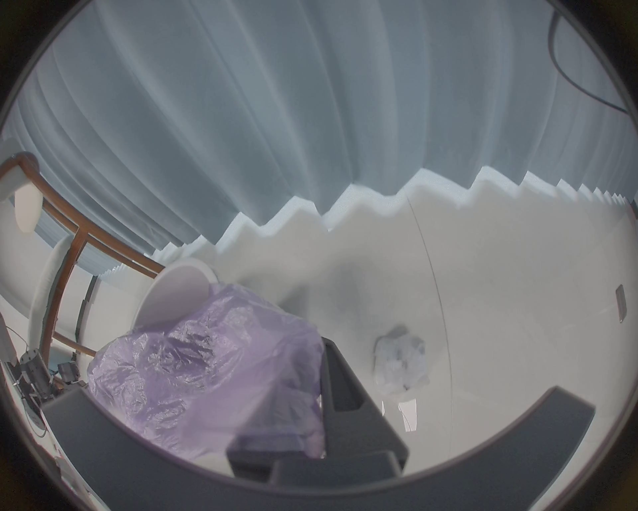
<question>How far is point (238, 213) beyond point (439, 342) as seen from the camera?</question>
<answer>331 millimetres.</answer>
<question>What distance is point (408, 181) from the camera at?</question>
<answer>387 millimetres.</answer>
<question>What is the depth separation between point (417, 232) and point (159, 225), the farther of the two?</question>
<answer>144 millimetres.</answer>
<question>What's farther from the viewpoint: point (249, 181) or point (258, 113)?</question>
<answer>Point (249, 181).</answer>
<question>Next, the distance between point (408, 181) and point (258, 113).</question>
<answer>379 millimetres.</answer>
